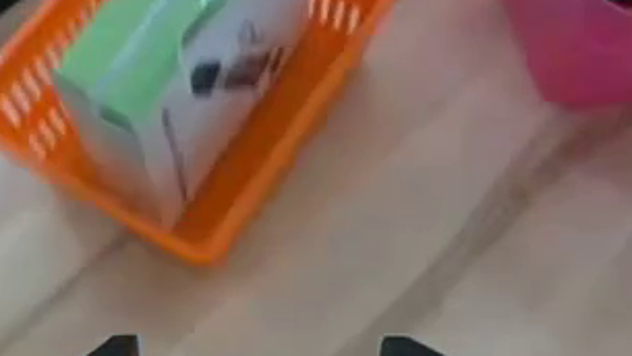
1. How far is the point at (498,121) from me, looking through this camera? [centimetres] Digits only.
32.1
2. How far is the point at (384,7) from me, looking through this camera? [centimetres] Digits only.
28.4
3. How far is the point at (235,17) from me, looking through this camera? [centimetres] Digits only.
23.7
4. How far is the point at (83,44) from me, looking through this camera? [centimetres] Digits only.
22.3
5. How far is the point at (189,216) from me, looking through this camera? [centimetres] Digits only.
28.3
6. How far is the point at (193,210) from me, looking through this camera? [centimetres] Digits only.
28.4
